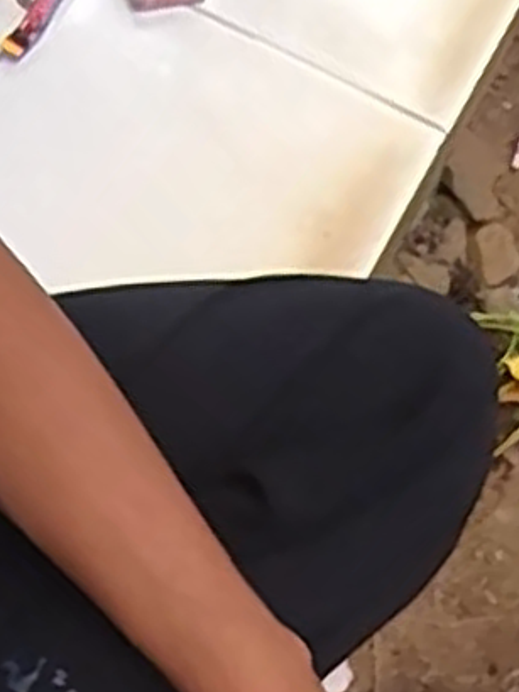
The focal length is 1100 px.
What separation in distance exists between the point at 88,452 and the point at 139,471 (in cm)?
2.4

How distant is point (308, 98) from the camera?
0.827 m

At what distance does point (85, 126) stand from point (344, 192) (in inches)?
7.40

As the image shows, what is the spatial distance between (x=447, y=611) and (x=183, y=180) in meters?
0.379

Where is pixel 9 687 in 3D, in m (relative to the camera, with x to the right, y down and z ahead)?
(-0.106, 0.144, 0.450)

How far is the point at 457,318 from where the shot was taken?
21.19 inches

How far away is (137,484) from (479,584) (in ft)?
1.587

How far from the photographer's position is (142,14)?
83.4 cm

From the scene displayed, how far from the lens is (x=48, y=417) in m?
0.433

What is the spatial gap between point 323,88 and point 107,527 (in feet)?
1.595

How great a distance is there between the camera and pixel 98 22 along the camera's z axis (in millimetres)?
828

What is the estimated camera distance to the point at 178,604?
431 millimetres

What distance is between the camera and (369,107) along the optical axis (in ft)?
2.696

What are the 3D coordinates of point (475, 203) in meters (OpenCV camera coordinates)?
(0.196, -0.126, 1.030)

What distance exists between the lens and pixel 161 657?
0.437 m

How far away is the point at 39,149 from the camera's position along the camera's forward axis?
0.784m

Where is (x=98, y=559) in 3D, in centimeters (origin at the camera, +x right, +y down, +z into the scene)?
(-6.5, 8.6, 43.6)
